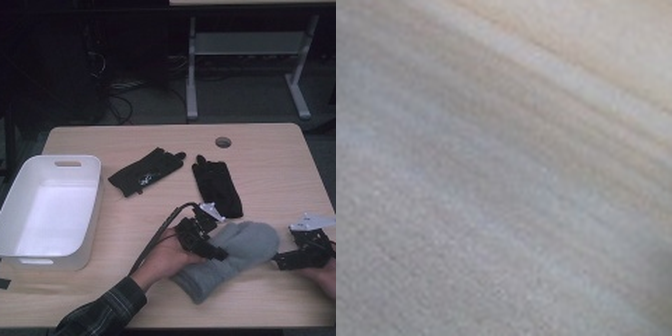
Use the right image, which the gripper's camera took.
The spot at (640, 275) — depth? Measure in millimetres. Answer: Looking through the camera, the spot at (640, 275) is about 113mm away.
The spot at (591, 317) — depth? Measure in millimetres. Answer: Looking through the camera, the spot at (591, 317) is about 108mm away.
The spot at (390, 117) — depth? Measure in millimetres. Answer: Looking through the camera, the spot at (390, 117) is about 115mm away.
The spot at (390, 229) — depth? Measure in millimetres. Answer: Looking through the camera, the spot at (390, 229) is about 107mm away.
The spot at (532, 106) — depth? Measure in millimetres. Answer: Looking through the camera, the spot at (532, 106) is about 122mm away.
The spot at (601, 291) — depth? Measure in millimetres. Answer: Looking through the camera, the spot at (601, 291) is about 110mm away.
